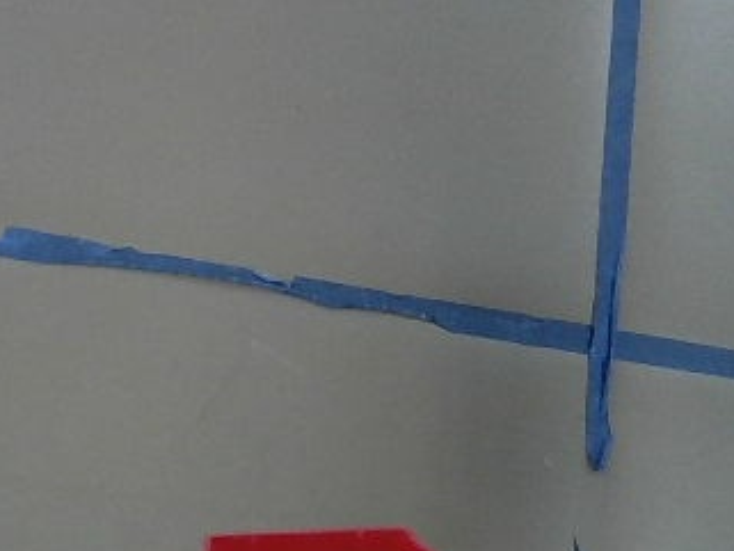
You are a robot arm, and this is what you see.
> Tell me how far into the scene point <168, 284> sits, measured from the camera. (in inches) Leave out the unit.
12.8
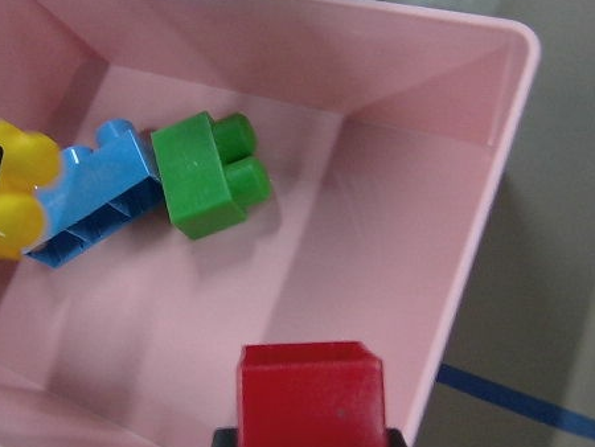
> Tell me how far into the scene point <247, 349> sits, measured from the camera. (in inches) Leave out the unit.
5.8
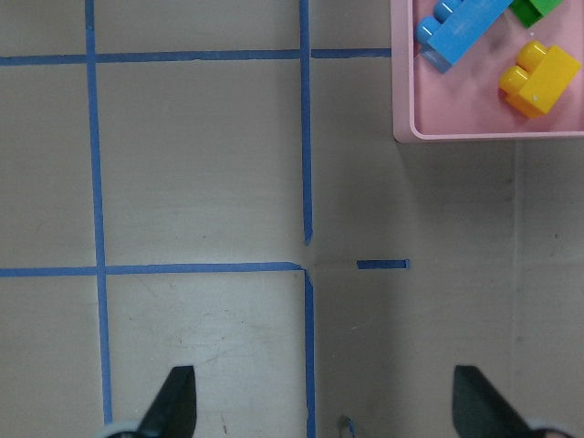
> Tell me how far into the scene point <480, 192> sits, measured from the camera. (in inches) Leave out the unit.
19.1
